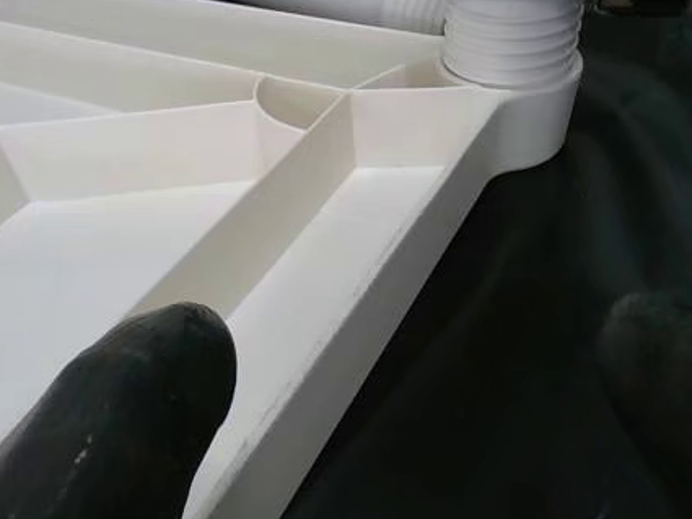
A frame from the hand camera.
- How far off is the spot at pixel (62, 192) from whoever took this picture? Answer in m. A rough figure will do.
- About 0.25 metres.
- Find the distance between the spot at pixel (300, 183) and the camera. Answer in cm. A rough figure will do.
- 22 centimetres from the camera.
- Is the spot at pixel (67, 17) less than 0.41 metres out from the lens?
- Yes
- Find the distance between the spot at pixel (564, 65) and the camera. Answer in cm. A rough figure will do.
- The camera is 24 centimetres from the spot at pixel (564, 65).
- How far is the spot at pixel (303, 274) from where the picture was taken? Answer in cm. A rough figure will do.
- Close to 21 centimetres.
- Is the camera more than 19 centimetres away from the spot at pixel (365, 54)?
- Yes
